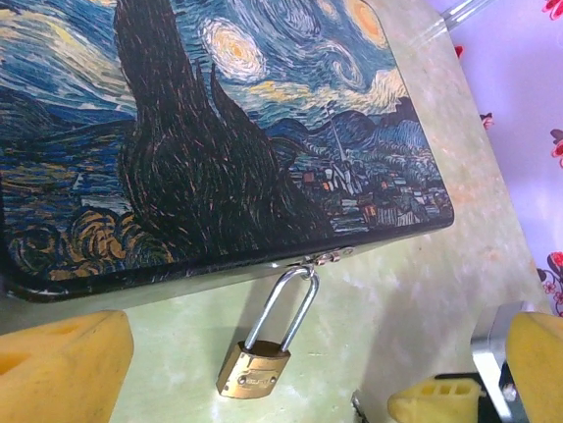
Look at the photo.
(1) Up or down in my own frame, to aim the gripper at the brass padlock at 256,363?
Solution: Go down.
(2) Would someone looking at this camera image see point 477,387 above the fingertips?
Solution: No.
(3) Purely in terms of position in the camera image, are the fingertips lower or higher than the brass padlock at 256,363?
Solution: The fingertips are higher in the camera image.
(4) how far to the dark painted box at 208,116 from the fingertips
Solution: It's 8.0 cm.
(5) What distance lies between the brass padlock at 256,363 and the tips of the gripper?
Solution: Around 10.8 cm, I'd say.
